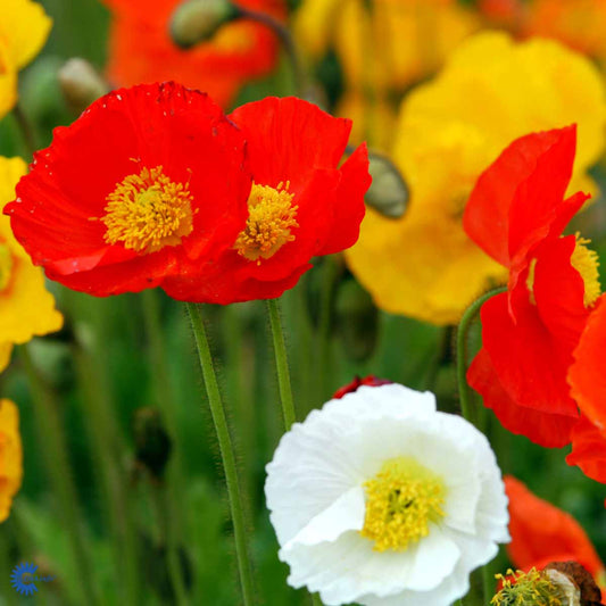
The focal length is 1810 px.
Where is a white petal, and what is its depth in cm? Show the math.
Location: (368, 565)
Opposite edges: (291, 570), (457, 561)
Size in the image = √((457 - 291)² + (570 - 561)²) = 166 px
Actual size ≈ 4.4 cm
Depth = focal length × actual size / size in the image = 1810 × 4.4 / 166 = 48.0 cm
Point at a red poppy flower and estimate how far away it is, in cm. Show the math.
Location: (534, 285)
Opposite edges: (532, 135), (532, 440)
Size in the image = 440 - 135 = 305 px
Actual size ≈ 9.1 cm
Depth = focal length × actual size / size in the image = 1810 × 9.1 / 305 = 54.0 cm
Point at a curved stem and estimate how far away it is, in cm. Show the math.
Location: (464, 350)
Opposite edges: (464, 417), (482, 295)
Size in the image = √((482 - 464)² + (417 - 295)²) = 123 px
Actual size ≈ 3.8 cm
Depth = focal length × actual size / size in the image = 1810 × 3.8 / 123 = 55.9 cm
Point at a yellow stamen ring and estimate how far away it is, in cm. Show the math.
Location: (148, 212)
Opposite edges: (91, 220), (192, 198)
Size in the image = √((192 - 91)² + (220 - 198)²) = 103 px
Actual size ≈ 3.0 cm
Depth = focal length × actual size / size in the image = 1810 × 3.0 / 103 = 52.7 cm
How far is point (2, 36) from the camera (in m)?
0.65
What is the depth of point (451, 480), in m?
0.49
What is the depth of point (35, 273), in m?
0.60
